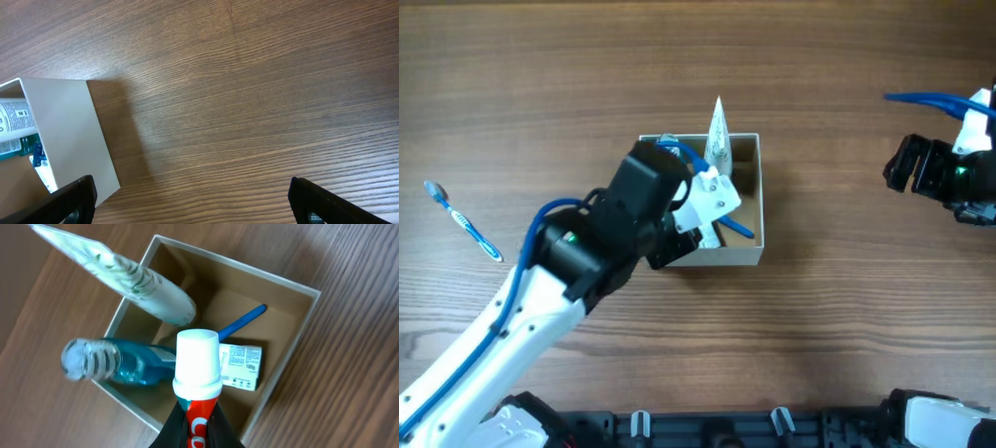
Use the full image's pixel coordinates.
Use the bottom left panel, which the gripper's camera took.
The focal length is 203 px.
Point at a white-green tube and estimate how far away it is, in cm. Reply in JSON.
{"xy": [143, 283], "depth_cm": 15.1}
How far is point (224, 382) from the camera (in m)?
0.26
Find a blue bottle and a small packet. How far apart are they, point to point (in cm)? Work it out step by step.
Blue bottle: at (124, 364), depth ≈ 18.0 cm
Small packet: at (242, 366), depth ≈ 25.5 cm
Offset across the image ≈ 12.0 cm
Depth offset = 25.5 - 18.0 = 7.5 cm
Distance = √(offset across the image² + depth offset²) = √(12.0² + 7.5²) = 14.2 cm
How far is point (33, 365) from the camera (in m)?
0.41
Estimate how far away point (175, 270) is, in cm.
29.0
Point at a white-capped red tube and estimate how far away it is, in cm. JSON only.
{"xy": [197, 364], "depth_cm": 7.4}
